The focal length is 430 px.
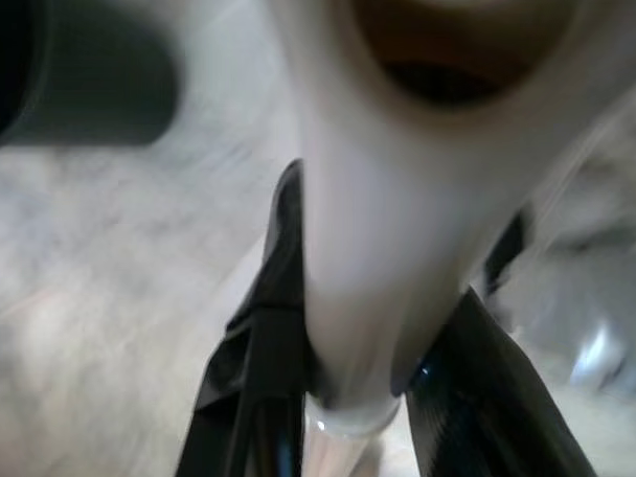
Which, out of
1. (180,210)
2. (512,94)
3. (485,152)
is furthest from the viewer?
(180,210)

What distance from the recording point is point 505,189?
0.063 metres

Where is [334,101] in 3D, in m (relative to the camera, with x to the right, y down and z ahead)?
(0.003, -0.021, 0.065)

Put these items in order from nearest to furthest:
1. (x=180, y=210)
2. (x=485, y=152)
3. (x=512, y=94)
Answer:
(x=485, y=152), (x=512, y=94), (x=180, y=210)

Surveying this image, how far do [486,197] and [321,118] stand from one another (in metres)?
0.027

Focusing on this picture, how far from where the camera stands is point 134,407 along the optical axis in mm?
850

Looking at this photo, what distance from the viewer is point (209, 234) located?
745 millimetres

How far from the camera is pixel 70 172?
0.839 m

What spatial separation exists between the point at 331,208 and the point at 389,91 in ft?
0.138

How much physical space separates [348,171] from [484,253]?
2.7cm

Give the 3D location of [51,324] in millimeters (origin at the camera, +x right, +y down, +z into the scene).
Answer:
(-554, 180, 885)

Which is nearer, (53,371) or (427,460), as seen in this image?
(427,460)

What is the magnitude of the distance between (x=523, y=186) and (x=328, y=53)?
6.6 centimetres

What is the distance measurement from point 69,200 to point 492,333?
94.2 centimetres

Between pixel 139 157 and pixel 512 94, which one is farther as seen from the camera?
pixel 139 157

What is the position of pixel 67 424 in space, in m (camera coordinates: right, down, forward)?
(-0.532, 0.395, 0.902)

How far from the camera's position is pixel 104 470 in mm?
889

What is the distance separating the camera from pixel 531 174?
6.5cm

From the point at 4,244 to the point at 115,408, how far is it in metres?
0.419

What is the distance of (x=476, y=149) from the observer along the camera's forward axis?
5.9cm

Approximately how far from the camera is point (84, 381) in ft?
2.875

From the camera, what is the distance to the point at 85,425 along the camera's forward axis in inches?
35.00

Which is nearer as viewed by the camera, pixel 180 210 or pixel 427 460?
pixel 427 460
